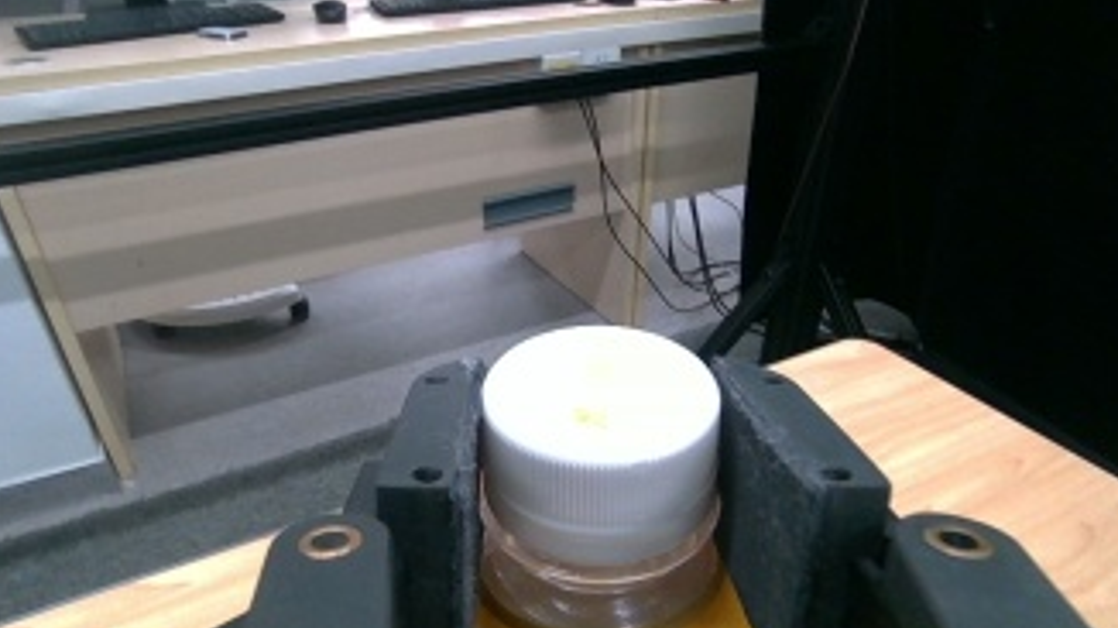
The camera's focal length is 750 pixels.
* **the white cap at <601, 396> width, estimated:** 3 cm
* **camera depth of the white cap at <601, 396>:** 9 cm
